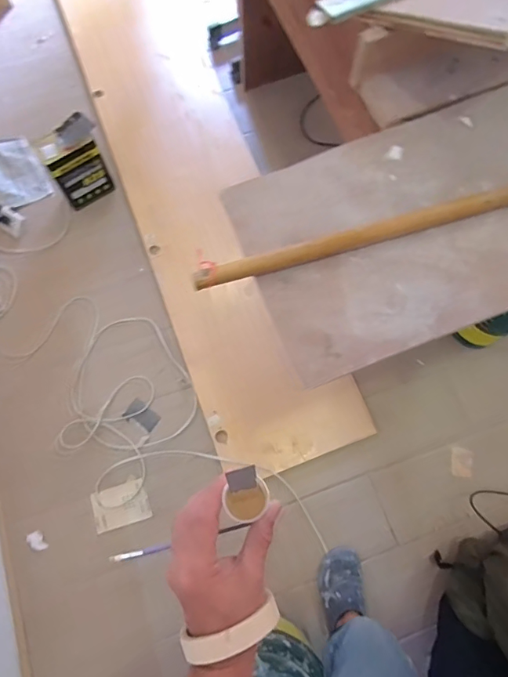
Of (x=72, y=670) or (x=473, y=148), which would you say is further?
(x=72, y=670)

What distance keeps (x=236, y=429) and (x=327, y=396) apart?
0.280m

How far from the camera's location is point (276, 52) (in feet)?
4.976

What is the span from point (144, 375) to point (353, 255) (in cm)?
91.7

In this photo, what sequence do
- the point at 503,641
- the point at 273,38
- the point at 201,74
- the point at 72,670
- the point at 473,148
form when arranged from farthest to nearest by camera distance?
the point at 201,74 → the point at 273,38 → the point at 72,670 → the point at 503,641 → the point at 473,148

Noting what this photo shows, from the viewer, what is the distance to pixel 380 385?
1.338 meters

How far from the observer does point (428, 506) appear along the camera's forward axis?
126.6 centimetres

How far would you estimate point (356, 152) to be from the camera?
65.7 centimetres

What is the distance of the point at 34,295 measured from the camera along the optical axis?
147.8 centimetres

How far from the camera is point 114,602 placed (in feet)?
4.011

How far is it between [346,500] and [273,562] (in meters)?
0.259

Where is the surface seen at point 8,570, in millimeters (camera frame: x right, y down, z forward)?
(-660, 624, 1220)

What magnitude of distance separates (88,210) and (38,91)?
0.576 m

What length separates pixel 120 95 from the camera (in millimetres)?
1632

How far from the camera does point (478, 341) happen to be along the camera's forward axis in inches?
53.78

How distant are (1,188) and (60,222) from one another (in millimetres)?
248

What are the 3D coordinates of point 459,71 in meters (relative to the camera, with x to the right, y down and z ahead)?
(0.318, -0.413, 0.703)

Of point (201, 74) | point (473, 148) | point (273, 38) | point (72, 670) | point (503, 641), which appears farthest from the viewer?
point (201, 74)

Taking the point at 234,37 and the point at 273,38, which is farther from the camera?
the point at 234,37

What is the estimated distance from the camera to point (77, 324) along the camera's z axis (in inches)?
56.96

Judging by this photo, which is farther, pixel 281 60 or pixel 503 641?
pixel 281 60

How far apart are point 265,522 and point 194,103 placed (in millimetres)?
1628

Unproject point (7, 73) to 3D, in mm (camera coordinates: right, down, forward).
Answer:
(-952, -1025, 1756)
